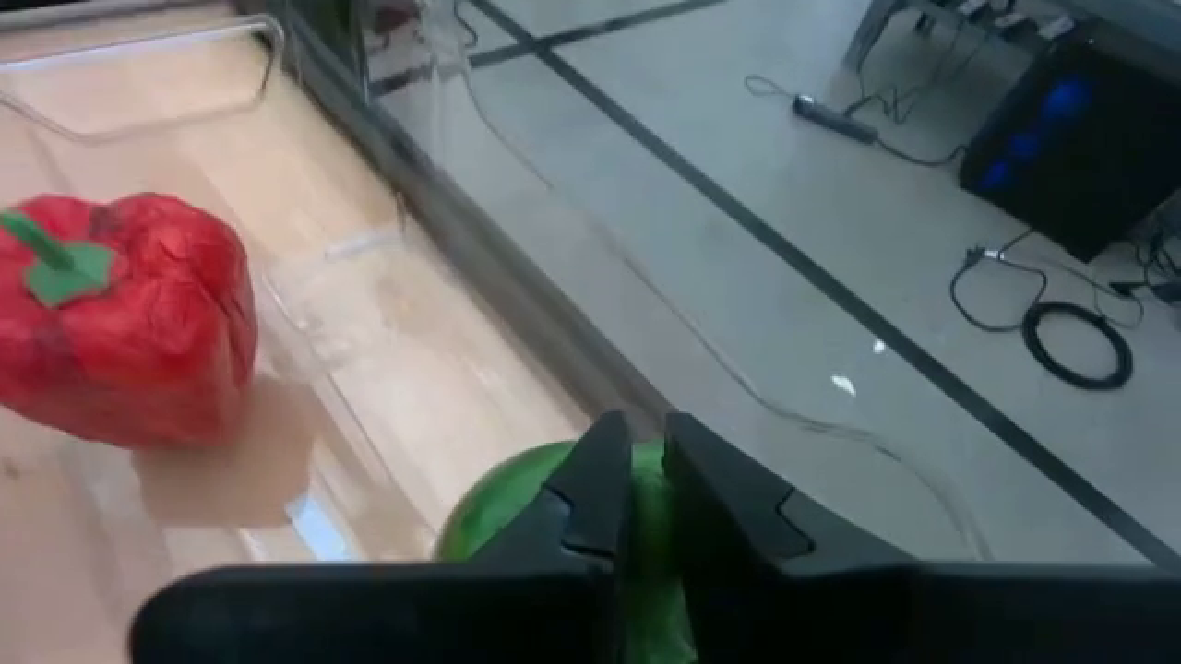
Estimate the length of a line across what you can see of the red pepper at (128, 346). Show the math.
True size ≈ 7.3 cm
Edges: (128, 198), (128, 445)
Size in the image = 445 − 198 = 247 px
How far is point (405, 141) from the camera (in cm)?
29.3
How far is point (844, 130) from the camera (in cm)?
203.9
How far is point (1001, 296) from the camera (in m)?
1.67
